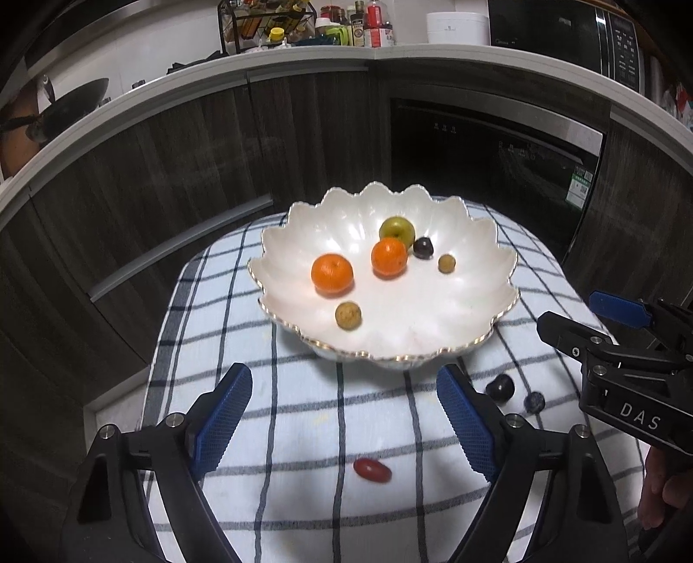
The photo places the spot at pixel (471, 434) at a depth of 76 mm.
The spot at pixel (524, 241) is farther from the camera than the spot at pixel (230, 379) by 260 mm.
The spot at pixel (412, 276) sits 314 mm from the camera.
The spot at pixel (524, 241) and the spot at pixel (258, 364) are 423 mm apart.
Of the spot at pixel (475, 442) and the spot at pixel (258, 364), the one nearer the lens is the spot at pixel (475, 442).
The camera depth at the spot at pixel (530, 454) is 52 mm.
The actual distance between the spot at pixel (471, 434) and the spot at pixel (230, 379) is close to 92 mm.
